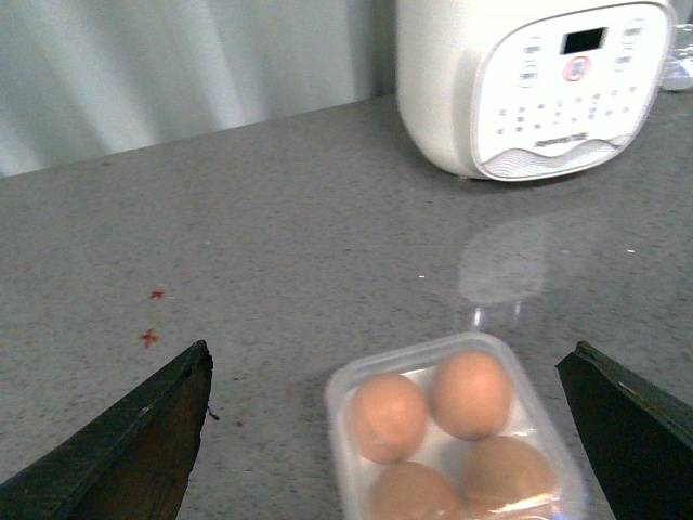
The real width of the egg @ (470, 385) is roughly 4 centimeters.
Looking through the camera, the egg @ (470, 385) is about 20 centimeters away.
